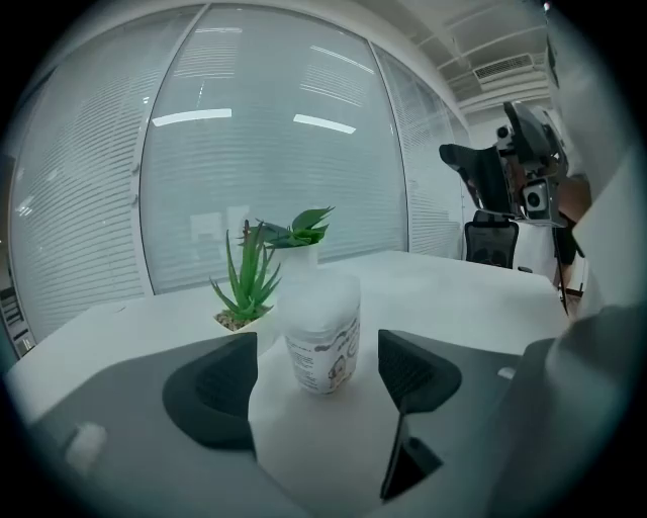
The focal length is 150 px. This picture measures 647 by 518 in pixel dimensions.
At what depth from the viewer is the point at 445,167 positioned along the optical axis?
3.024ft

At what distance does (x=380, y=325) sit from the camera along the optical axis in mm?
198

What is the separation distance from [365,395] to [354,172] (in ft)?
2.167

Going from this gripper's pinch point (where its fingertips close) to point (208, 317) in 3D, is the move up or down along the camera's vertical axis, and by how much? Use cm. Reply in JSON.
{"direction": "down", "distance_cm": 5.1}

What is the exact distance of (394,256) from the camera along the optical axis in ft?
1.844

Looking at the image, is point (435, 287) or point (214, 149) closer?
point (435, 287)

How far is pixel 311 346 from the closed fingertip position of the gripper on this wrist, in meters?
0.026

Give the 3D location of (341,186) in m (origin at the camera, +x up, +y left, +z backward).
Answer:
(0.275, -0.067, -0.546)

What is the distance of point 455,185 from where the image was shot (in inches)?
40.81

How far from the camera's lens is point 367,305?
0.252 meters

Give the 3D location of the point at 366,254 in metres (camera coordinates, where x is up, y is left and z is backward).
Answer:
(0.020, -0.186, -0.646)

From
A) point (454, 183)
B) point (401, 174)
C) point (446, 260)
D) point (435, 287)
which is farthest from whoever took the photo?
point (454, 183)

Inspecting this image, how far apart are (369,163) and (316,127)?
0.873 feet

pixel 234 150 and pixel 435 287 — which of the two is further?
pixel 234 150

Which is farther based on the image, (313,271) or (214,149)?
(214,149)

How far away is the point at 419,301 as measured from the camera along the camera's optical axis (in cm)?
23.9

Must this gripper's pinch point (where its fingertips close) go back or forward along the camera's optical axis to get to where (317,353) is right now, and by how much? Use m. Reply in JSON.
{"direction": "back", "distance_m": 0.020}

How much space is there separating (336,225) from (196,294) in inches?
19.45

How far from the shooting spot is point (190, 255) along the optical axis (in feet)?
1.187

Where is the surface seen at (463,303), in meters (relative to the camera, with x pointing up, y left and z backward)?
(-0.076, -0.243, -0.205)

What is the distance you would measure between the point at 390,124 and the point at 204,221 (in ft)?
3.129

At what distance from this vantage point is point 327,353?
91mm

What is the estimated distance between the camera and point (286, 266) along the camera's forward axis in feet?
0.825

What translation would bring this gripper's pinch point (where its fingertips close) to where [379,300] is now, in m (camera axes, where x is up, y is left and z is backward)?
(-0.022, -0.093, -0.150)

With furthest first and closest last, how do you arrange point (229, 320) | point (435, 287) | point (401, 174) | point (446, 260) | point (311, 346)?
point (401, 174) > point (446, 260) > point (435, 287) > point (229, 320) > point (311, 346)

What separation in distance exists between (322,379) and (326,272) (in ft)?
1.077

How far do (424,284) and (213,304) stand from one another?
455 millimetres
